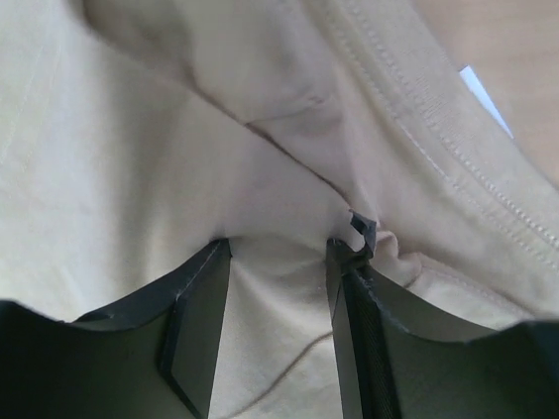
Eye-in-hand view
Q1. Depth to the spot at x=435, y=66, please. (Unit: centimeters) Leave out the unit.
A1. 12.2

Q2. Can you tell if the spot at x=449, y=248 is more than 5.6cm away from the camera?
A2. Yes.

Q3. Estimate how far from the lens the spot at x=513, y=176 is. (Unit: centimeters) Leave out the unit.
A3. 13.2

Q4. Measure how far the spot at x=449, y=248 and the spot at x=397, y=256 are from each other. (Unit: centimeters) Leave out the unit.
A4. 1.9

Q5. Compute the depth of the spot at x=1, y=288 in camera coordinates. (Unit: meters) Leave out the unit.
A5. 0.167

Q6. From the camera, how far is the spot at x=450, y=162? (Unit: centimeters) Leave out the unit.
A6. 12.9

